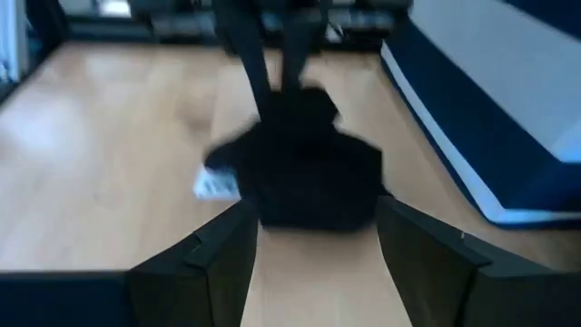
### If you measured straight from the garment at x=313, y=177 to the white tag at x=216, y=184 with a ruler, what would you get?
About 0.106 m apart.

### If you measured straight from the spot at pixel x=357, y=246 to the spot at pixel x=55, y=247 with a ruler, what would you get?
About 0.235 m apart.

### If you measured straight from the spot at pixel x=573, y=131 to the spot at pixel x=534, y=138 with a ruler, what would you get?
About 0.026 m apart.

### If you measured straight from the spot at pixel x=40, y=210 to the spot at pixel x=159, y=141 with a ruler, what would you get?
About 0.118 m apart.

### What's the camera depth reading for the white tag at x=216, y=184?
It's 0.268 m away.

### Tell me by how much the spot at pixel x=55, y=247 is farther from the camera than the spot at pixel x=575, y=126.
The gap is 0.038 m.

